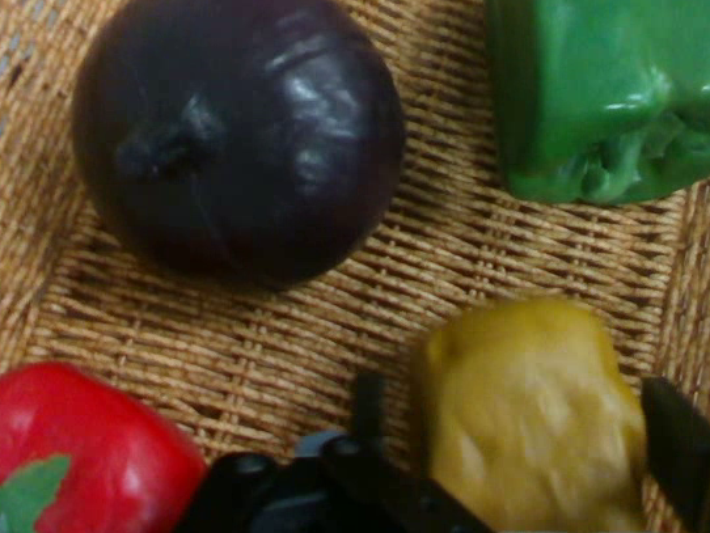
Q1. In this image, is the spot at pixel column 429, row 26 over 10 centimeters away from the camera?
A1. Yes.

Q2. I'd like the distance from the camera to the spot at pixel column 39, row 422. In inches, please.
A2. 6.3 inches.

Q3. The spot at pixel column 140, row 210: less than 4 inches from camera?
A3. No.

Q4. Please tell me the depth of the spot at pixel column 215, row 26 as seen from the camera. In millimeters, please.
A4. 168 millimeters.

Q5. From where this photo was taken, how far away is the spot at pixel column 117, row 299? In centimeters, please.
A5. 22.8 centimeters.

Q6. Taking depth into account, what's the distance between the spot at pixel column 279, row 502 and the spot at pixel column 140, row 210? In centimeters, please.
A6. 7.7 centimeters.

